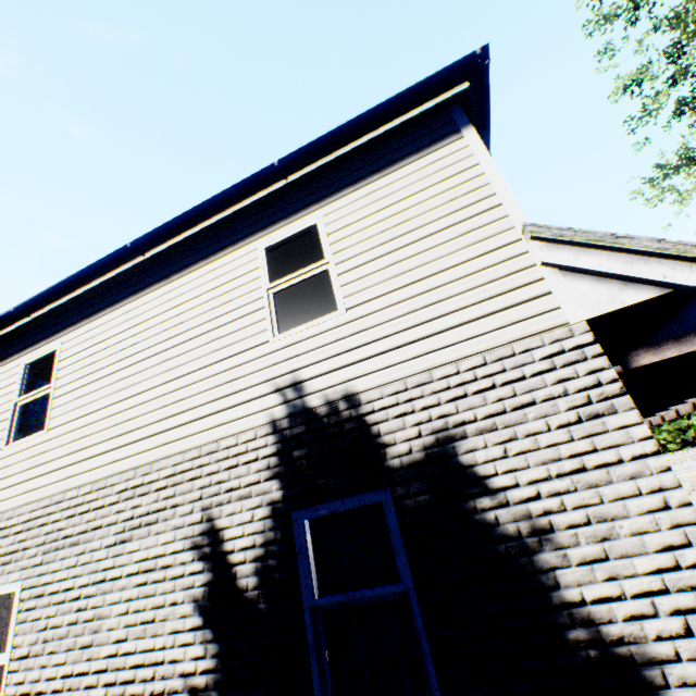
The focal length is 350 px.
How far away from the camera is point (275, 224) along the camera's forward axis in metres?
4.97

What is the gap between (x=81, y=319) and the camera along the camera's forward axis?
19.7 ft

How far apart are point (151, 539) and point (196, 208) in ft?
14.3

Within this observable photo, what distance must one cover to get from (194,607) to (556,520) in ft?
11.5

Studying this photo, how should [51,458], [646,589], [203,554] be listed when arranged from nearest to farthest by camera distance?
1. [646,589]
2. [203,554]
3. [51,458]

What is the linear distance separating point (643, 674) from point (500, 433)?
5.47 feet

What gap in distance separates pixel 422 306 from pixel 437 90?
9.04 feet

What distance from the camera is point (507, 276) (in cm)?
346

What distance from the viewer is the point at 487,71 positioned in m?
4.17

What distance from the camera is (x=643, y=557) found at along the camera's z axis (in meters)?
2.42

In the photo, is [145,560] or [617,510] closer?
[617,510]

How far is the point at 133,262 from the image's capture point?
5695mm

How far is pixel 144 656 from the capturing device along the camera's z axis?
3523 mm

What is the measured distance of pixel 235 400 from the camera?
418cm

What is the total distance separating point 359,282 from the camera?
4094 millimetres

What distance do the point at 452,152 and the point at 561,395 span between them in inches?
122

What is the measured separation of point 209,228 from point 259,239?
3.19 ft

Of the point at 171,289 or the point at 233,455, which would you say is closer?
the point at 233,455

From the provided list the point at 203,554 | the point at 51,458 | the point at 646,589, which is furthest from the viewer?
the point at 51,458

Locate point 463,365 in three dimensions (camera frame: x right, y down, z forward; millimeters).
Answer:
(1104, 171, 3318)

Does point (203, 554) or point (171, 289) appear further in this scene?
point (171, 289)

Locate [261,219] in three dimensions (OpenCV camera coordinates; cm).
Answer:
(-127, -190, 512)

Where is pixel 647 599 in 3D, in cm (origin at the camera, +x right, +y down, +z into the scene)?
(202, 169, 234)
